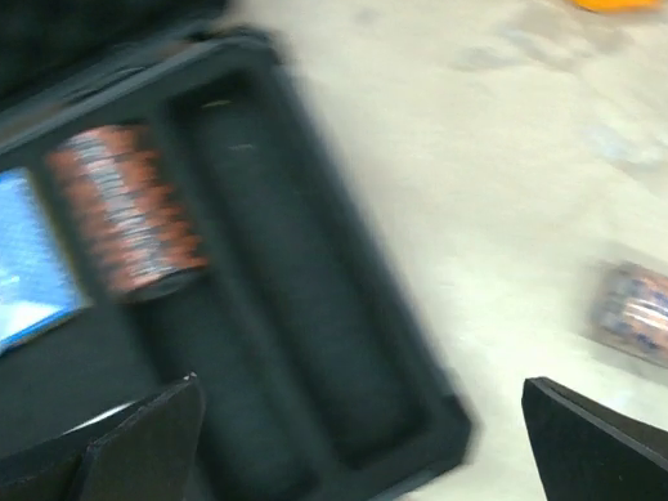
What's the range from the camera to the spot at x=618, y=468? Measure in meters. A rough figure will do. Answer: 0.09
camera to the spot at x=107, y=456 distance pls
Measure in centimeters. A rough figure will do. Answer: 9
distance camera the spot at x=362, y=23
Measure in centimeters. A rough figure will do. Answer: 30
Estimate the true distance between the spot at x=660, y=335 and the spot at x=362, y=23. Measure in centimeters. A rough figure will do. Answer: 21
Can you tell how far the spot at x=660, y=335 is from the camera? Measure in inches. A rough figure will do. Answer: 9
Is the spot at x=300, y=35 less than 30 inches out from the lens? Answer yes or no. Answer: Yes
